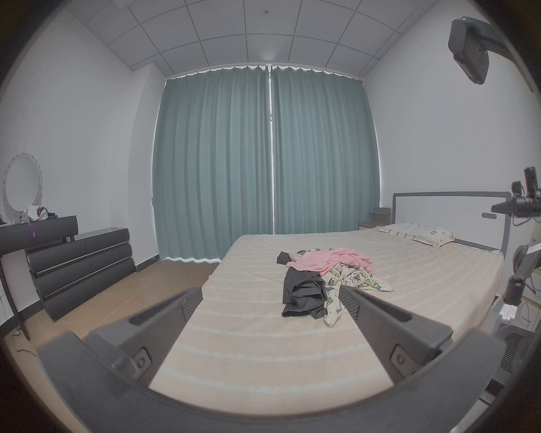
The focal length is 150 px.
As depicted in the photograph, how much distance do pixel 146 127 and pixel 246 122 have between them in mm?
1396

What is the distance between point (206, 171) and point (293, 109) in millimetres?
1435

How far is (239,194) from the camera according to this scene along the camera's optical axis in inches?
69.48

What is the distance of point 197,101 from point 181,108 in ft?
0.828

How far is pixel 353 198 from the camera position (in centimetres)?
187.9

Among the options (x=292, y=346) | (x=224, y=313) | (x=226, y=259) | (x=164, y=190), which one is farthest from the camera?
(x=164, y=190)

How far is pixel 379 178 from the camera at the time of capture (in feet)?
6.064

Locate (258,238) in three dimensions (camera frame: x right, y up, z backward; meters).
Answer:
(-0.111, -0.216, -1.457)

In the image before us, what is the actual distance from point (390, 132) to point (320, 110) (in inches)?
40.90

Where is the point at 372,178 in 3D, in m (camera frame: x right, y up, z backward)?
(1.535, 0.572, -1.875)

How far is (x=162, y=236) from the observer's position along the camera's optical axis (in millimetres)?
1774

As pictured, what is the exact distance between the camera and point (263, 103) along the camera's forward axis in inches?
65.94

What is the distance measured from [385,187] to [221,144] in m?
2.343

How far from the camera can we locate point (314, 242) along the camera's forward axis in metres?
1.232

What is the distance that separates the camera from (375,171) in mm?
1848

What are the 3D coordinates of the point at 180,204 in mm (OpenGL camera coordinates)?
(-1185, 162, -1747)

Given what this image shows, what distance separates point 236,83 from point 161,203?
78.81 inches

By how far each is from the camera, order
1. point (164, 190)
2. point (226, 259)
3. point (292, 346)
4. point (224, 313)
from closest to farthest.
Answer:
point (292, 346), point (224, 313), point (226, 259), point (164, 190)

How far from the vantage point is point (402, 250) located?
2.671 feet

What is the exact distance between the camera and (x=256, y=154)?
5.704ft

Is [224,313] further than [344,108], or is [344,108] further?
[344,108]
